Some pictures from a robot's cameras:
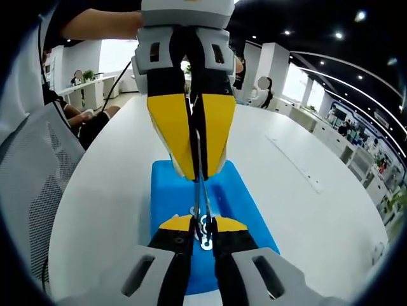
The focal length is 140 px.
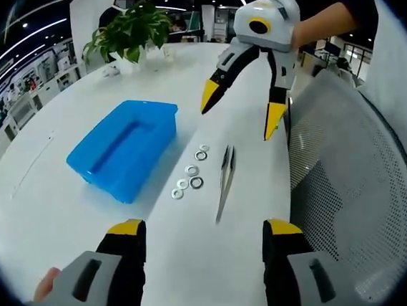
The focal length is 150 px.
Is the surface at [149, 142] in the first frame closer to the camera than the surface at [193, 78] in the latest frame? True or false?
true
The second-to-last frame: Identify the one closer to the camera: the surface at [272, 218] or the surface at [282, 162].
surface at [272, 218]
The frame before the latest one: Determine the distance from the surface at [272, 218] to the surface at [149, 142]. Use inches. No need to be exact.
12
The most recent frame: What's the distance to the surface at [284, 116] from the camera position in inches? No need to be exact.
13
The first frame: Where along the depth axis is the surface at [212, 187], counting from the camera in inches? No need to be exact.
9
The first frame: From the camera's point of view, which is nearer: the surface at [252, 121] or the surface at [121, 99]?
surface at [252, 121]
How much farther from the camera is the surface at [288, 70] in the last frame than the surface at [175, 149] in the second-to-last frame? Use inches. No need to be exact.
3
